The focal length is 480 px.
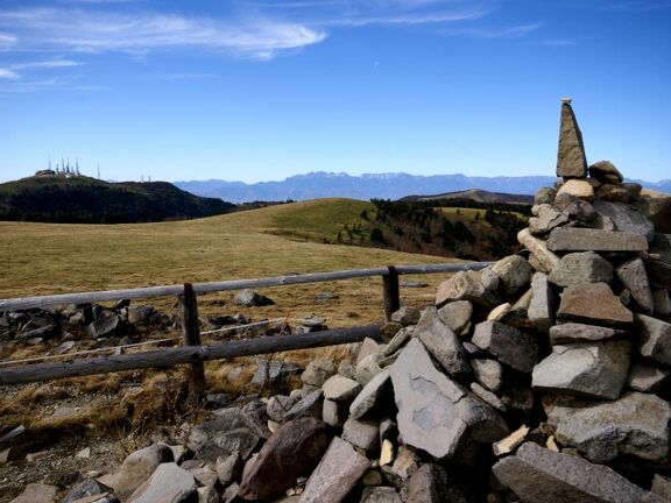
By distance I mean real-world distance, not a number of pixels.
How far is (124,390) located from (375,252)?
31.5 m

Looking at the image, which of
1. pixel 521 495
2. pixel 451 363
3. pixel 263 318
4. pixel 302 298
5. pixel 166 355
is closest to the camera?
pixel 521 495

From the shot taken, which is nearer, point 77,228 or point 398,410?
point 398,410

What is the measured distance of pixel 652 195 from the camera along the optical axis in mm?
5907

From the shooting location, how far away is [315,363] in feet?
21.1

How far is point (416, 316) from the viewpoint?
6.29 metres

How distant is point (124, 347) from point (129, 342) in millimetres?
1196

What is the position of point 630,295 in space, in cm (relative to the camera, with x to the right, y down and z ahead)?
(279, 41, 467)

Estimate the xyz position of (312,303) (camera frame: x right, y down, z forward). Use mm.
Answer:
(-791, 1796, 16764)

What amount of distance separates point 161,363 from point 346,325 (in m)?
6.34

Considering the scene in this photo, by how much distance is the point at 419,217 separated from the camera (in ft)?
236

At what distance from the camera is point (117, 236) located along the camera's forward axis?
1590 inches

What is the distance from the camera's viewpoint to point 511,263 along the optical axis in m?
5.31

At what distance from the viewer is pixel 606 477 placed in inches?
144

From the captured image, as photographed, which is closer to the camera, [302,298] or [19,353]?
[19,353]

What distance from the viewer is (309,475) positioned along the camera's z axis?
4896 mm

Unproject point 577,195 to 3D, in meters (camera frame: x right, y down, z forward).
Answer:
(2.69, -0.63, 5.49)

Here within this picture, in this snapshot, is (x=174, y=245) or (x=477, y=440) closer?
(x=477, y=440)

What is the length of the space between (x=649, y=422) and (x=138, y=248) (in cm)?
3392

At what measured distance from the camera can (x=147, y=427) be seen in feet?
21.6

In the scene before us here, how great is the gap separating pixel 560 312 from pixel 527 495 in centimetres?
158

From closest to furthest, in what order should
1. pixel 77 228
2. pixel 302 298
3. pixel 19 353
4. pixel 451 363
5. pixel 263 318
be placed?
pixel 451 363
pixel 19 353
pixel 263 318
pixel 302 298
pixel 77 228

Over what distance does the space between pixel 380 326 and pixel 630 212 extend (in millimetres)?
3860
